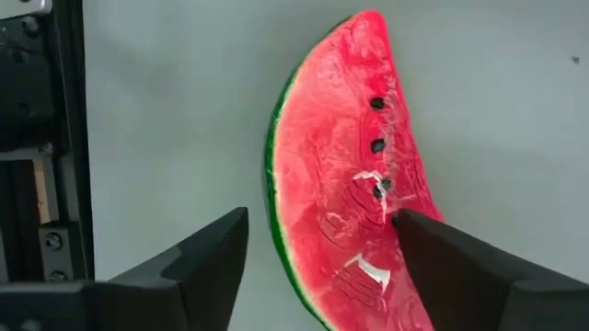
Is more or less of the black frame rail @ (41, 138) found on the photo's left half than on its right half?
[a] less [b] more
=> b
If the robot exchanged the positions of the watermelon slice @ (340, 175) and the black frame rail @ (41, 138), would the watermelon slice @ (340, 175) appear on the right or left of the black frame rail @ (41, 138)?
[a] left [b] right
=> a
